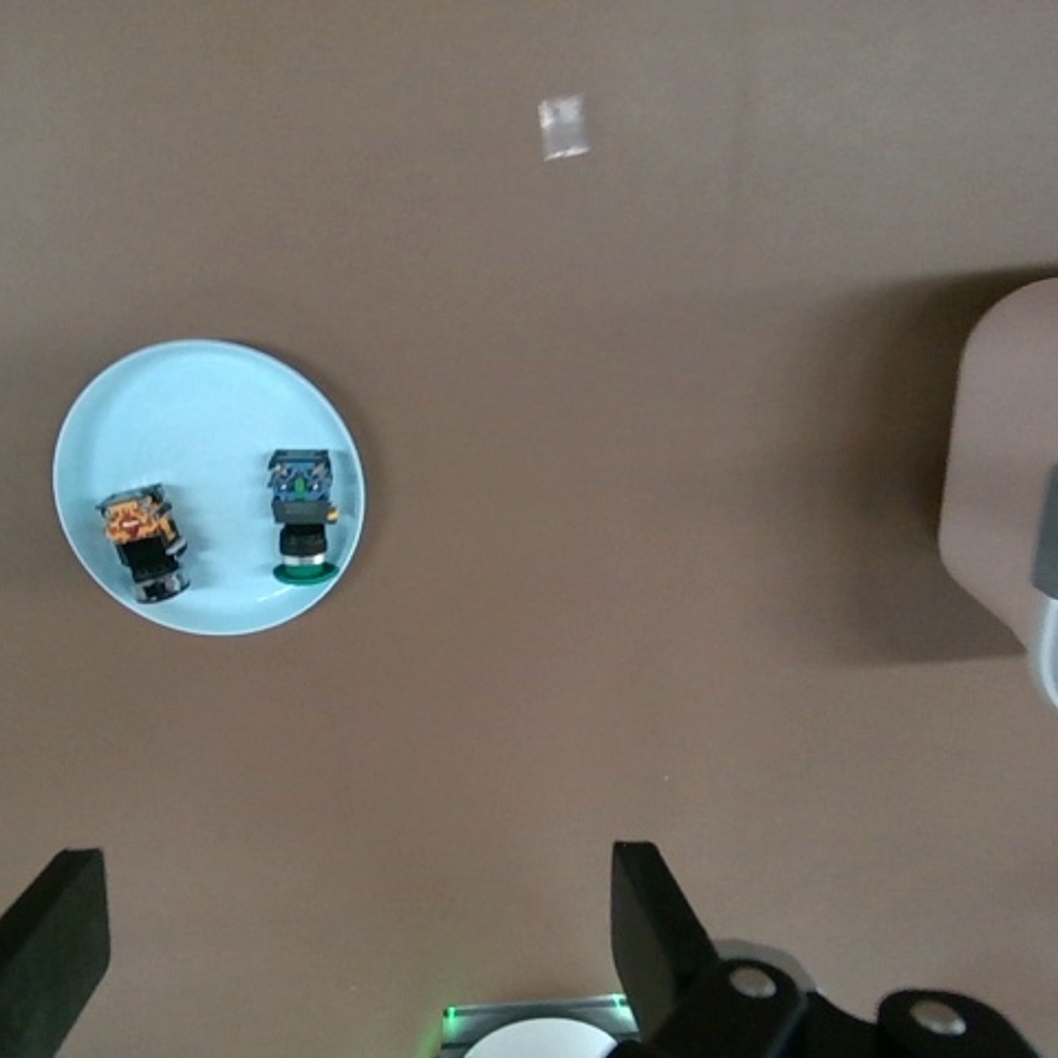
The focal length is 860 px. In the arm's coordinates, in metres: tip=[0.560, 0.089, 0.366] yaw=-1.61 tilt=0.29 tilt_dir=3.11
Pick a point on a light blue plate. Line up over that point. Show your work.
Light blue plate: pixel (203, 408)
Going straight down, the gripper lands at: (398, 411)
Error right in the image ≈ -0.117 m
Error up in the image ≈ 0.003 m
Image right, in the arm's axes = (cos(yaw), sin(yaw)) = (cos(-1.61), sin(-1.61)) = (-0.039, -0.999)
Image up, in the arm's axes = (-sin(yaw), cos(yaw)) = (0.999, -0.039)
Move = error right × image right + error up × image up = -0.117 × (-0.039, -0.999) + 0.003 × (0.999, -0.039) = (0.008, 0.117) m
Goal = tip + move = (0.560, 0.089) + (0.008, 0.117) = (0.568, 0.206) m
Distance to move = √(0.008² + 0.117²) = 0.117 m
Lined up to begin with (within 0.02 m)? 0.117 ≥ 0.02, so no
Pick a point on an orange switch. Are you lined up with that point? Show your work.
Orange switch: pixel (142, 541)
Going straight down, the gripper lands at: (398, 411)
Error right in the image ≈ -0.155 m
Error up in the image ≈ -0.069 m
Image right, in the arm's axes = (cos(yaw), sin(yaw)) = (cos(-1.61), sin(-1.61)) = (-0.039, -0.999)
Image up, in the arm's axes = (-sin(yaw), cos(yaw)) = (0.999, -0.039)
Move = error right × image right + error up × image up = -0.155 × (-0.039, -0.999) + (-0.069) × (0.999, -0.039) = (-0.063, 0.158) m
Goal = tip + move = (0.560, 0.089) + (-0.063, 0.158) = (0.497, 0.247) m
Distance to move = √((-0.063)² + 0.158²) = 0.170 m
Lined up (within 0.02 m)? 0.170 ≥ 0.02, so no
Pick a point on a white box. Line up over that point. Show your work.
White box: pixel (1054, 532)
Going straight down, the gripper lands at: (398, 411)
Error right in the image ≈ 0.299 m
Error up in the image ≈ -0.026 m
Image right, in the arm's axes = (cos(yaw), sin(yaw)) = (cos(-1.61), sin(-1.61)) = (-0.039, -0.999)
Image up, in the arm's axes = (-sin(yaw), cos(yaw)) = (0.999, -0.039)
Move = error right × image right + error up × image up = 0.299 × (-0.039, -0.999) + (-0.026) × (0.999, -0.039) = (-0.038, -0.298) m
Goal = tip + move = (0.560, 0.089) + (-0.038, -0.298) = (0.522, -0.209) m
Distance to move = √((-0.038)² + (-0.298)²) = 0.300 m
Lined up to begin with (within 0.02 m)? 0.300 ≥ 0.02, so no
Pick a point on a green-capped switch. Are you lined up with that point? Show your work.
Green-capped switch: pixel (298, 512)
Going straight down, the gripper lands at: (398, 411)
Error right in the image ≈ -0.060 m
Error up in the image ≈ -0.052 m
Image right, in the arm's axes = (cos(yaw), sin(yaw)) = (cos(-1.61), sin(-1.61)) = (-0.039, -0.999)
Image up, in the arm's axes = (-sin(yaw), cos(yaw)) = (0.999, -0.039)
Move = error right × image right + error up × image up = -0.060 × (-0.039, -0.999) + (-0.052) × (0.999, -0.039) = (-0.050, 0.062) m
Goal = tip + move = (0.560, 0.089) + (-0.050, 0.062) = (0.510, 0.151) m
Distance to move = √((-0.050)² + 0.062²) = 0.080 m
Lined up (within 0.02 m)? 0.080 ≥ 0.02, so no
